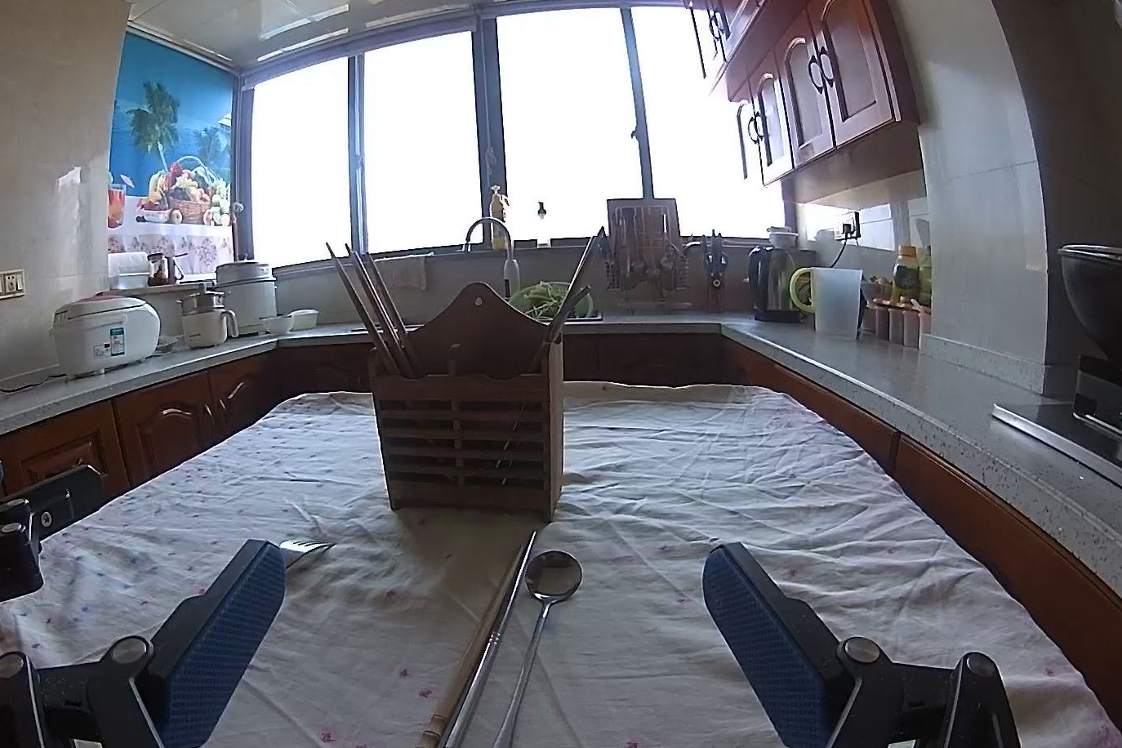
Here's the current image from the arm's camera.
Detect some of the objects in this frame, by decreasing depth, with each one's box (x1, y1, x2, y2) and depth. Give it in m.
- white pot: [220, 278, 277, 335], 1.834 m
- white rice cooker: [216, 260, 277, 335], 1.821 m
- white pot: [216, 260, 273, 287], 1.808 m
- white pot: [182, 309, 239, 348], 1.545 m
- black electric kettle: [748, 246, 802, 323], 1.295 m
- white rice cooker: [51, 295, 159, 377], 1.082 m
- clear plastic pitcher: [789, 267, 862, 338], 0.927 m
- wooden utensil holder: [371, 284, 563, 520], 0.392 m
- silver fork: [278, 539, 335, 571], 0.328 m

